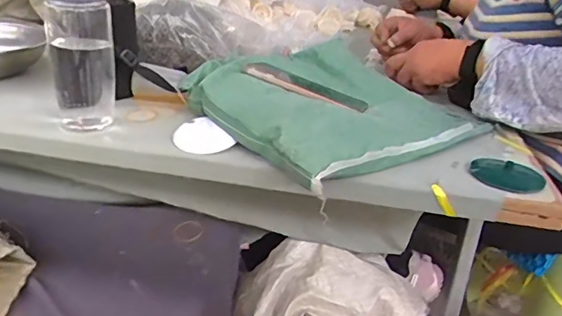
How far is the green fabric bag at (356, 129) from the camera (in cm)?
63.8
